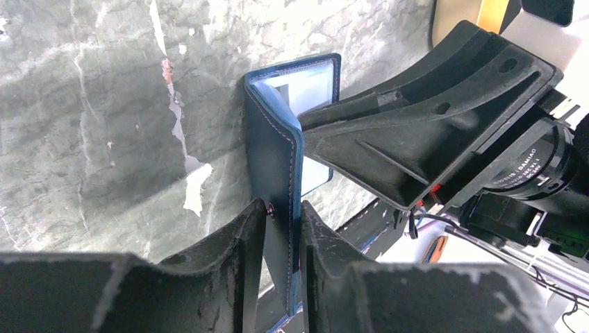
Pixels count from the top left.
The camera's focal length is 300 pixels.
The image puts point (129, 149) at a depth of 0.134 metres.
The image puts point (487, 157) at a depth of 0.164 metres.
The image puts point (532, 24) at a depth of 0.166 metres.
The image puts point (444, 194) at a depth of 0.180 metres.
